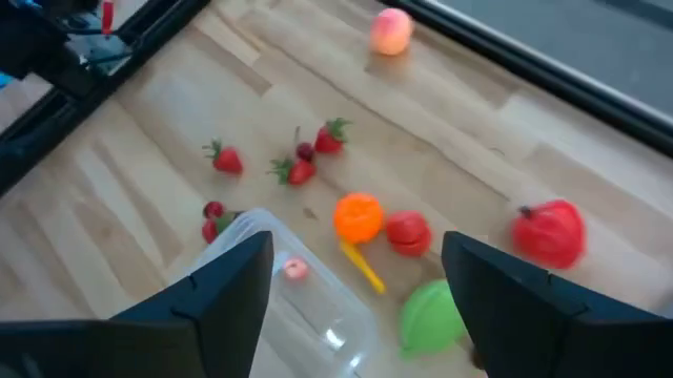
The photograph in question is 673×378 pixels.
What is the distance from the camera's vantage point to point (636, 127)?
338 millimetres

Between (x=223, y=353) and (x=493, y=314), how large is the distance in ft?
0.202

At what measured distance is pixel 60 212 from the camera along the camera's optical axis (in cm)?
45.9

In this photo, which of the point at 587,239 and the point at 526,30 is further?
the point at 526,30

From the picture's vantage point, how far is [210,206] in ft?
1.314

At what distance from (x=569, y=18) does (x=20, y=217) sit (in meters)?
1.764

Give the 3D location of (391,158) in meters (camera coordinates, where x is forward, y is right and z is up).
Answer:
(0.392, 0.063, 0.034)

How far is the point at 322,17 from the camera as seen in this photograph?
483 mm

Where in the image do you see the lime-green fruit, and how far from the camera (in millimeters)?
[431,314], 292 millimeters

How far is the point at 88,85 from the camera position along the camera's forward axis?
0.485 metres

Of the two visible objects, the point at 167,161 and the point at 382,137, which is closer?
the point at 382,137

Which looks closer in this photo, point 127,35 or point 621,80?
point 127,35

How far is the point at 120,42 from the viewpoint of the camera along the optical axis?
505 millimetres

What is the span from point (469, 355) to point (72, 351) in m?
0.345

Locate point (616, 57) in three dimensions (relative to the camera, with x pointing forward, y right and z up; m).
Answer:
(1.243, 1.027, 0.479)

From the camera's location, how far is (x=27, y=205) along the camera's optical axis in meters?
0.474

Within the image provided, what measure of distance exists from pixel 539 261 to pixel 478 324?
27.7 cm

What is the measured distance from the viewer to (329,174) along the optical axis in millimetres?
400
